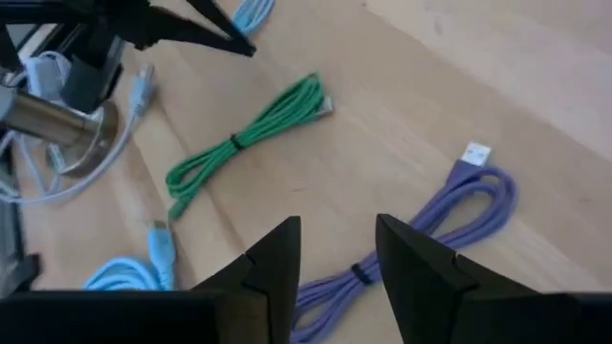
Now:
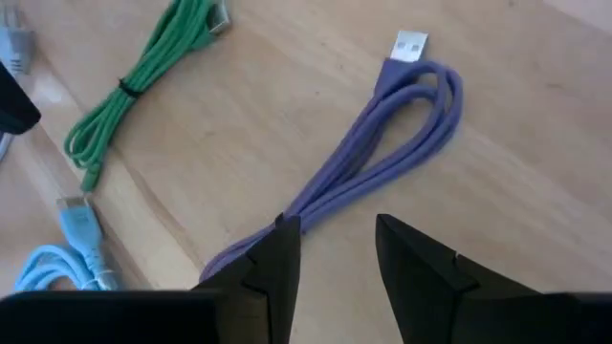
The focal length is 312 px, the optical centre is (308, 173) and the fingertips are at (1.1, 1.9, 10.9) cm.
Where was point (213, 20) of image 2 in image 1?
[320, 107]
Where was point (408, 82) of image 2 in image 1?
[474, 179]
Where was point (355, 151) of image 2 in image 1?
[427, 223]
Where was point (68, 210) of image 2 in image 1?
[155, 230]
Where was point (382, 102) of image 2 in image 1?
[453, 192]
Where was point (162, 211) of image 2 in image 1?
[237, 245]
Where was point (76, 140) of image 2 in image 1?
[177, 174]
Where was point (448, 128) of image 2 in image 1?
[502, 219]
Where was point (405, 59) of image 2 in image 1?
[472, 162]
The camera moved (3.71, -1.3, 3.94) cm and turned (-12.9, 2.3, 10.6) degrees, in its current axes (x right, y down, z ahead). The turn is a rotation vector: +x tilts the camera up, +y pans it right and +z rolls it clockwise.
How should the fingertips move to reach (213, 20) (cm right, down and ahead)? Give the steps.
In image 1: (320, 107)
Lens distortion: small
Corrected for the turn = (320, 107) rotated by (12.9, -2.3, -10.6) degrees = (288, 29)
Disparity in x = 288 - 213 = 75 px
Pixels from centre = 288 - 308 = -20 px
Depth = (focal length · move right - pixels from centre · move ahead) / disparity = (312 · 3.71 - (-20) · 3.94) / 75 = (1157.52 - (-78.8)) / 75 = 1236.32 / 75 = 16.5 cm
Right of the camera = (x - centre x) · depth / focal length = (213 - 308) · 16.5 / 312 = -5.0 cm
Down from the camera = (y - centre y) · depth / focal length = (20 - 173) · 16.5 / 312 = -8.1 cm
From the fingertips = (right, down, depth) - fingertips = (-5.0, -8.1, 16.5) - (1.1, 1.9, 10.9) = (-6.1, -10.0, 5.6) cm
Would closing now pinch that exact spot? no
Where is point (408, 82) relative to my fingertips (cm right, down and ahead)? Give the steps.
In image 1: (474, 179)
Lens distortion: small
Corrected for the turn = (474, 179) rotated by (12.9, -2.3, -10.6) degrees = (455, 79)
Disparity in x = 455 - 408 = 47 px
Pixels from centre = 455 - 308 = 147 px
Depth = (focal length · move right - pixels from centre · move ahead) / disparity = (312 · 3.71 - 147 · 3.94) / 47 = (1157.52 - 579.18) / 47 = 578.34 / 47 = 12.3 cm
Right of the camera = (x - centre x) · depth / focal length = (408 - 308) · 12.3 / 312 = 3.9 cm
Down from the camera = (y - centre y) · depth / focal length = (82 - 173) · 12.3 / 312 = -3.6 cm
From the fingertips = (right, down, depth) - fingertips = (3.9, -3.6, 12.3) - (1.1, 1.9, 10.9) = (2.8, -5.5, 1.4) cm
Would closing now pinch that exact spot? no
